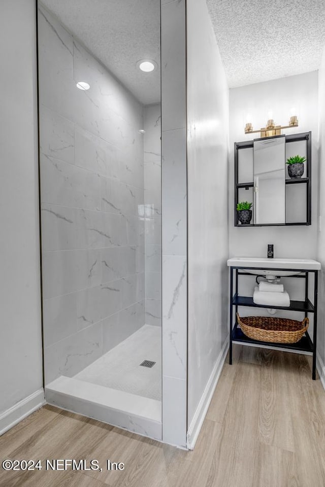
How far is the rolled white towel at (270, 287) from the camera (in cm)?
227.5
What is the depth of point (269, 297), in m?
2.199
